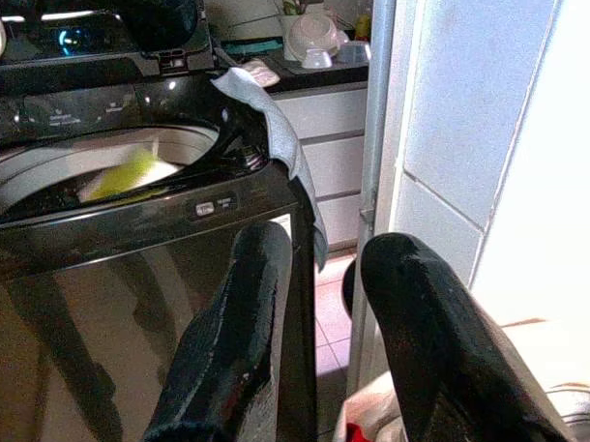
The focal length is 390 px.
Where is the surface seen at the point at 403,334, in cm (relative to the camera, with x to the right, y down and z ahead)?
(2.1, 2.2, 7.5)

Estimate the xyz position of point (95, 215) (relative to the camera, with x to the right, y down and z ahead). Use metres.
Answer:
(-0.196, -0.006, 0.381)

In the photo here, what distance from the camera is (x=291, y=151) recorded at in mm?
449

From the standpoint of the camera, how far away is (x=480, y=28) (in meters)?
0.261

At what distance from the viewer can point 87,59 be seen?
0.656 m

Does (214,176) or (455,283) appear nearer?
(455,283)

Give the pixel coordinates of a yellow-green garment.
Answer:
(130, 174)

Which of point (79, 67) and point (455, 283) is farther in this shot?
point (79, 67)

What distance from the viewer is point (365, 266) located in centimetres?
10.1

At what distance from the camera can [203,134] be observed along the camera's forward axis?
2.429 feet

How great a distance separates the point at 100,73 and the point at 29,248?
419 millimetres

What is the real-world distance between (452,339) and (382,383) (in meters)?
0.307

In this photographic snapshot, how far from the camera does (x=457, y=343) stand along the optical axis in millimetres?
62

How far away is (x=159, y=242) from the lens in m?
0.419

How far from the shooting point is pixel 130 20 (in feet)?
2.091

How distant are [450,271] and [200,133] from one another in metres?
0.722

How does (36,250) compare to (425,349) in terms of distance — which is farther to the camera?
(36,250)

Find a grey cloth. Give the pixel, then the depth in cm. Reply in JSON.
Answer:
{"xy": [268, 116], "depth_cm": 46.5}

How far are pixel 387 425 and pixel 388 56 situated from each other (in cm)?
31.9
